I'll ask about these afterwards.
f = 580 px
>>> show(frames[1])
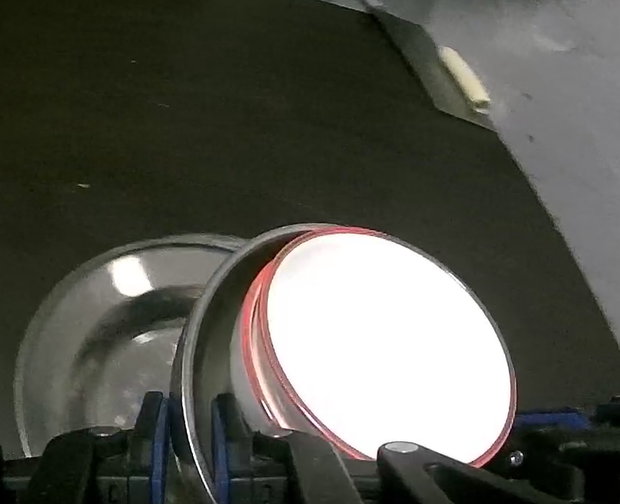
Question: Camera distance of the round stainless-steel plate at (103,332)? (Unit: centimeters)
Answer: 22.6 cm

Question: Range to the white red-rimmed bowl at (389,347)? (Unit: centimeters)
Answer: 15.9 cm

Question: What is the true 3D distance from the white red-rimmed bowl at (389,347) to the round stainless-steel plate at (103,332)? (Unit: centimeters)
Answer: 12.6 cm

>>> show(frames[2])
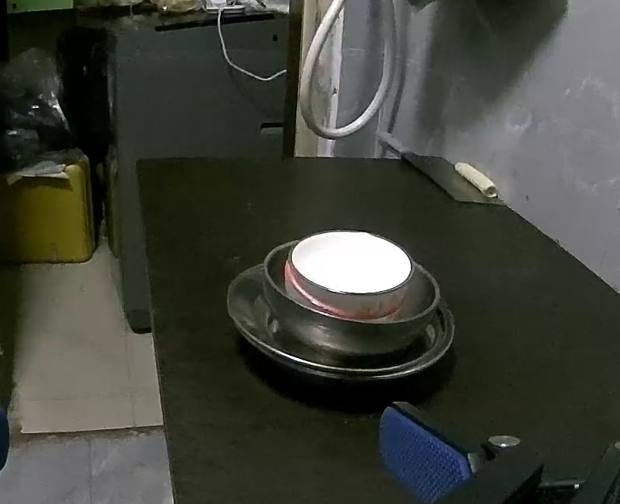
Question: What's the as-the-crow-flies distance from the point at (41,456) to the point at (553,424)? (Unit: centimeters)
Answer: 117.7 cm

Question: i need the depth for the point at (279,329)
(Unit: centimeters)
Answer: 39.4 cm

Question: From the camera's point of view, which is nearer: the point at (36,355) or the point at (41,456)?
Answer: the point at (41,456)

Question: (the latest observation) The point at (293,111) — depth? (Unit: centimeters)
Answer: 115.9 cm

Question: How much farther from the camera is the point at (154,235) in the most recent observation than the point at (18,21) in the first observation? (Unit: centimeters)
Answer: 20.5 cm

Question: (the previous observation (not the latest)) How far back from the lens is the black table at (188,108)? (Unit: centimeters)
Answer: 37.4 cm

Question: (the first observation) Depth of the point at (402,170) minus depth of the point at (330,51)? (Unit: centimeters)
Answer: -7.9 cm

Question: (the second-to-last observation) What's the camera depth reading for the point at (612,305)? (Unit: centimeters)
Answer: 44.5 cm

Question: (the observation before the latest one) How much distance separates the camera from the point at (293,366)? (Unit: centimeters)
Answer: 14.2 cm

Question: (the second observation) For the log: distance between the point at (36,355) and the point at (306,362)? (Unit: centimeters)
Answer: 138.8 cm

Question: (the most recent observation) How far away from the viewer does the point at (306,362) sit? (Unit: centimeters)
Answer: 35.5 cm

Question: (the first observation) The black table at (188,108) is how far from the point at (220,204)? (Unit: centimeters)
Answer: 8.8 cm

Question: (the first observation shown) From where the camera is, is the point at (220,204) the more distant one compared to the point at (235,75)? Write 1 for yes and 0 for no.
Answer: 0

